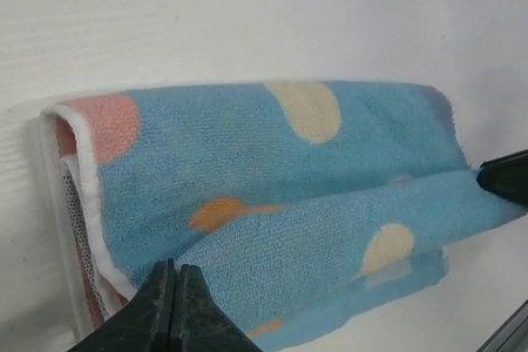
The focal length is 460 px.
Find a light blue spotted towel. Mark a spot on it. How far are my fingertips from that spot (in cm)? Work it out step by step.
Where the fingertips would meet: at (178, 272), depth ~ 14.9 cm
Light blue spotted towel: at (338, 204), depth ~ 20.4 cm
Forward = object depth - fingertip depth = 20.4 - 14.9 = 5.5 cm
Right of the fingertips ~ 6.9 cm
Down from the fingertips ~ -2.4 cm
Total distance = sqrt(forward**2 + right**2 + down**2) = sqrt(5.5**2 + 6.9**2 + (-2.4)**2) = 9.1 cm
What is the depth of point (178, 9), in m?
0.220
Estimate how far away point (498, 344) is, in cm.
37.0
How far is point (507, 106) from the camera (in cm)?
40.8
